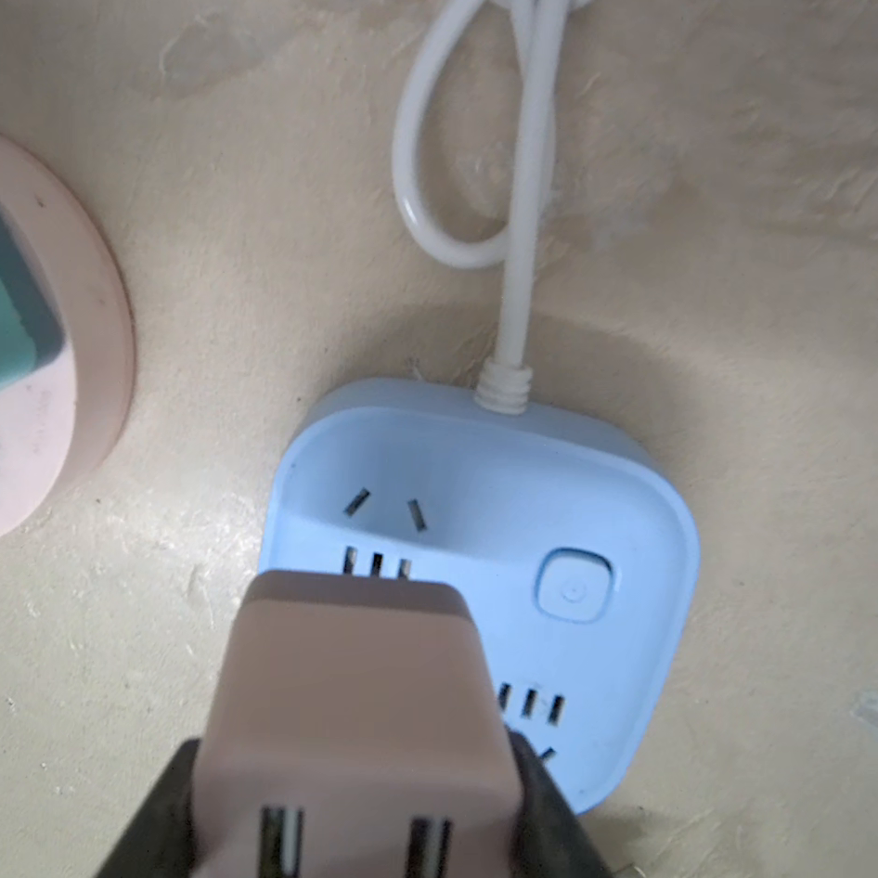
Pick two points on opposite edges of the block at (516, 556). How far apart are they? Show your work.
Real size ≈ 9.9 cm
Edge pixels: (316, 405), (668, 672)
Size in the image = √((668 − 316)² + (672 − 405)²) = 442 px
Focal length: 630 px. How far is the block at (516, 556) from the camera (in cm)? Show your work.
Distance from the camera = focal length × real size ÷ size in the image = 630 × 9.9 ÷ 442 = 14.1 cm
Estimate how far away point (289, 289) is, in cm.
16.0
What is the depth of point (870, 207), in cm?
13.8
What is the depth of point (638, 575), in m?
0.137
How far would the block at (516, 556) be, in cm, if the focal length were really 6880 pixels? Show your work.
Distance from the camera = focal length × real size ÷ size in the image = 6880 × 9.9 ÷ 442 = 154.1 cm
